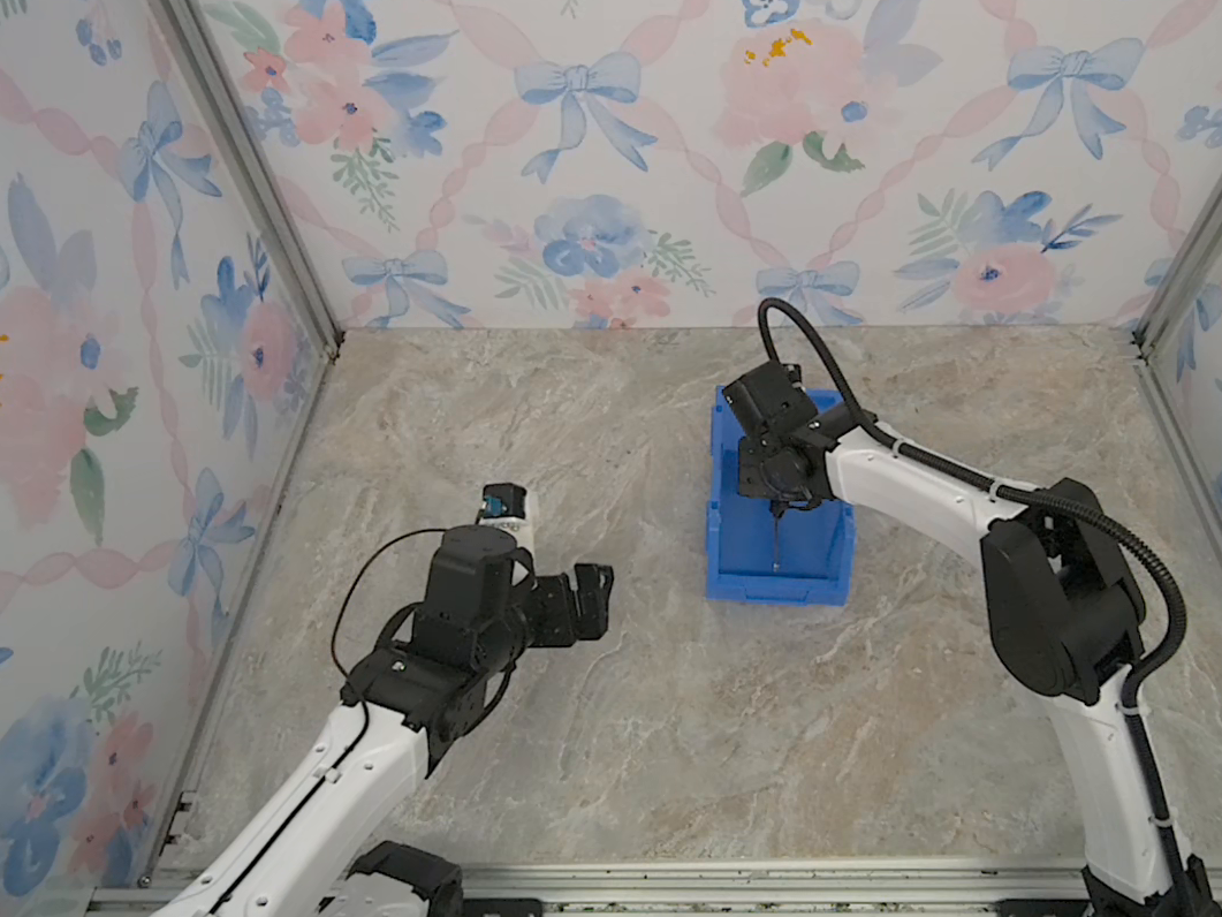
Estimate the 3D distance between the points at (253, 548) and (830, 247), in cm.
83.3
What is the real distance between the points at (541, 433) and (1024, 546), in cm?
69.2
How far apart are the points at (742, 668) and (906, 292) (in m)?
0.59
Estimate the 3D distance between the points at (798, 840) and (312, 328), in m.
0.92
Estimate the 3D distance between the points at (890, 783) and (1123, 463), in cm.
52.1
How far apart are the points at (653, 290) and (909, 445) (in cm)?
60.3
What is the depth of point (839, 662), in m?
0.92
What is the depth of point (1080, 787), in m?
0.64
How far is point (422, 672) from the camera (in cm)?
61.1
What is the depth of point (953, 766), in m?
0.86
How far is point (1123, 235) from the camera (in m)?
1.13
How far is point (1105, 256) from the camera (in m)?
1.16
